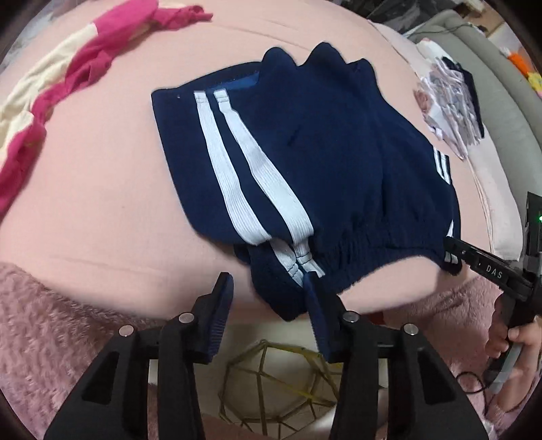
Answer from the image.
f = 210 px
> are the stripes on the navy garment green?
no, they're white
> How far from the camera would you say point 106,151 is? Reply in plain English.
About 114 millimeters.
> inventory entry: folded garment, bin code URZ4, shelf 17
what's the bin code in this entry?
the bin code is URZ4.
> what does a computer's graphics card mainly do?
it handles the calculations needed to draw images and video on the screen.
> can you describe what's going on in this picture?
a dark navy garment with white stripes is lying on a pale pink surface, with black gripper fingers reaching in at the bottom. there's a pink and cream cloth at the upper left, and a hand is holding a black device on the right. a fuzzy pinkish material and a geometric wire-like shape show along the bottom.
> Need depth of point 429,129 from the camera. Reply in plain English.
I'd say 298 millimeters.
> depth of point 183,132
Reply in plain English.
That's 127 millimeters.
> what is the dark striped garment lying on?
a pale pink sheet-like surface
> Give me the range from the camera to the pink bed at 102,203. Reply in plain English.
106 millimeters or so.
